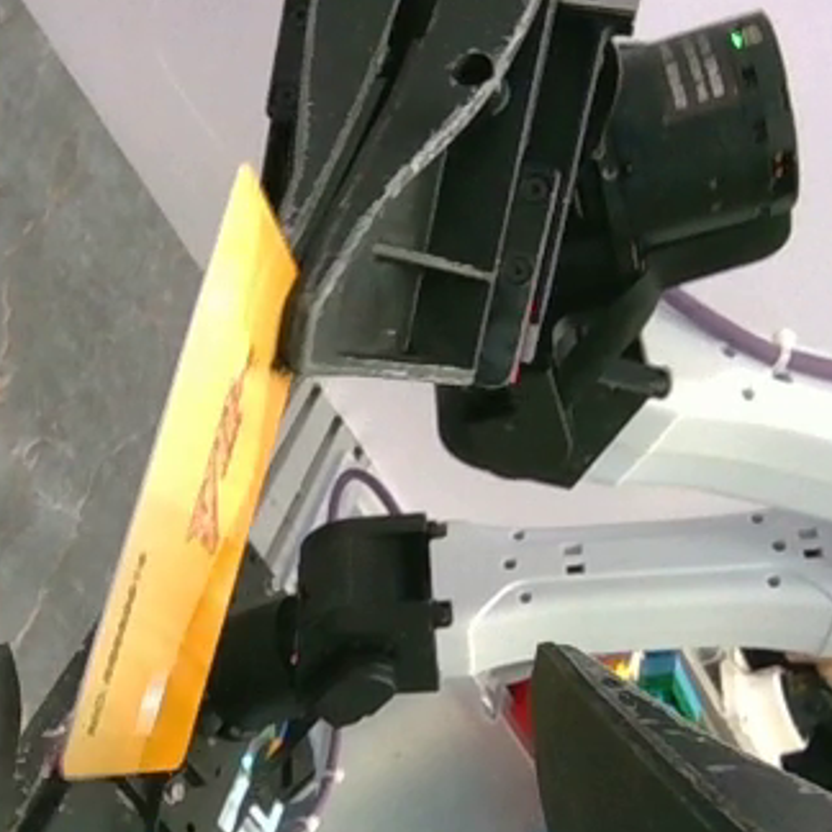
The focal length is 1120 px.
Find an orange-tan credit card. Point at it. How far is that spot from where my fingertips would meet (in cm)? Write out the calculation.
Where the fingertips would meet: at (272, 669), depth ≈ 14.9 cm
Orange-tan credit card: at (160, 627), depth ≈ 16.2 cm
Ahead = object depth − fingertip depth = 16.2 − 14.9 = 1.3 cm
Right of the fingertips ≈ -1.6 cm
Down from the fingertips ≈ -0.4 cm
Straight-line distance = √(ahead² + right² + down²) = √(1.3² + (-1.6)² + (-0.4)²) = 2.1 cm
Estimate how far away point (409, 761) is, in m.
0.767
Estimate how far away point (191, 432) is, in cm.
15.7
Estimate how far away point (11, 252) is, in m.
0.603
